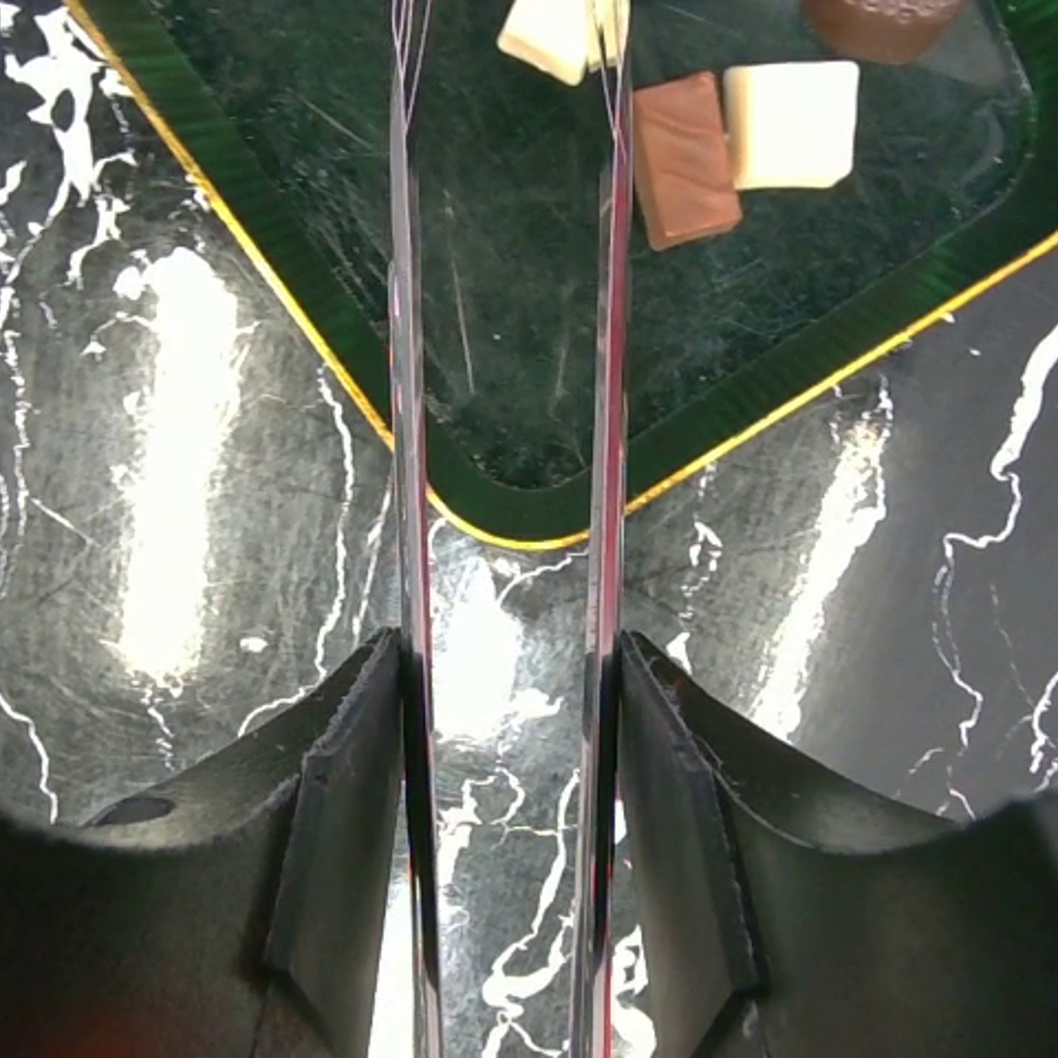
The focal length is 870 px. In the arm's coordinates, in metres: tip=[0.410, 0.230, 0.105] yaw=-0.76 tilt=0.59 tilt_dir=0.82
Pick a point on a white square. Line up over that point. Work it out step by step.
White square: pixel (790, 111)
Going straight down, the gripper lands at: (512, 540)
Error right in the picture ≈ 0.063 m
Error up in the picture ≈ 0.099 m
Picture right, in the arm's axes = (cos(yaw), sin(yaw)) = (cos(-0.76), sin(-0.76)) = (0.725, -0.689)
Picture up, in the arm's axes = (-sin(yaw), cos(yaw)) = (0.689, 0.725)
Move = error right × picture right + error up × picture up = 0.063 × (0.725, -0.689) + 0.099 × (0.689, 0.725) = (0.114, 0.028) m
Goal = tip + move = (0.410, 0.230) + (0.114, 0.028) = (0.524, 0.258) m
Length of the move = √(0.114² + 0.028²) = 0.117 m
Lined up already (within 0.02 m)? 0.117 ≥ 0.02, so no
